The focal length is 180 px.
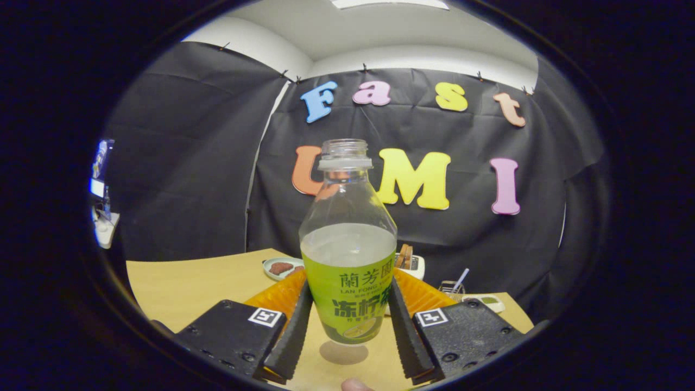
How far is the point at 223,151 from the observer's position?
0.791 m

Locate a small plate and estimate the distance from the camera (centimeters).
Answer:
(282, 267), 59.5 centimeters

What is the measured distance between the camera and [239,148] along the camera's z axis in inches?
34.51

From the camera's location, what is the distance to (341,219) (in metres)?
0.098

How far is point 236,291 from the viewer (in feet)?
1.178

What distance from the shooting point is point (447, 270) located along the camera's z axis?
618 millimetres

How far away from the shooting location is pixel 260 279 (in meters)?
0.482

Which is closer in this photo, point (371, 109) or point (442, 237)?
point (442, 237)

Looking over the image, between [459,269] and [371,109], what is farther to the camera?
[371,109]

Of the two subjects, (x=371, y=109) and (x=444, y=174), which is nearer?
(x=444, y=174)

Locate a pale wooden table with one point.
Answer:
[179, 288]

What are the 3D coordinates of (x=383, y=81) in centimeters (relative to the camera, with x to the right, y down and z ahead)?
(20.0, -86.8, 85.8)

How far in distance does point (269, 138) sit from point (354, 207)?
3.716ft

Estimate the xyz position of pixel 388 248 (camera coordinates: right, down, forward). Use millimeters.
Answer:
(22, 34, 100)

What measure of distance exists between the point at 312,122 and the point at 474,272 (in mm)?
1263

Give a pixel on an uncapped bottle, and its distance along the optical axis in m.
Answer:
[348, 255], 0.091 m

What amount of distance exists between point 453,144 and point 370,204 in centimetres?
81.8

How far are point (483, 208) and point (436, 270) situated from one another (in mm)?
370

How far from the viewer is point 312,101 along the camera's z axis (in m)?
0.971

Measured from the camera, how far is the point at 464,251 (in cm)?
60.7
